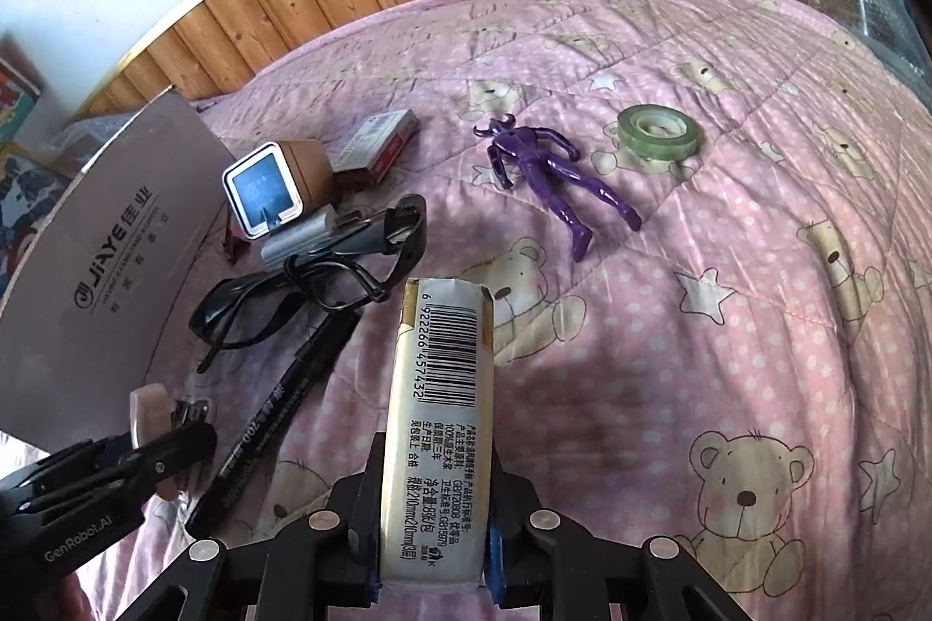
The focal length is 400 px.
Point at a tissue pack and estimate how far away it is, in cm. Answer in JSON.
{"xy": [436, 430], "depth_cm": 8.8}
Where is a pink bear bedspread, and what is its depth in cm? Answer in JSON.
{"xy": [755, 314], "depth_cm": 11.5}
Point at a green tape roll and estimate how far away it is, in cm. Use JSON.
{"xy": [659, 133], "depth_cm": 17.5}
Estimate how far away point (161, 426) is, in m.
0.16
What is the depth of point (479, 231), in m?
0.18
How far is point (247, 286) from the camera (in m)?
0.19
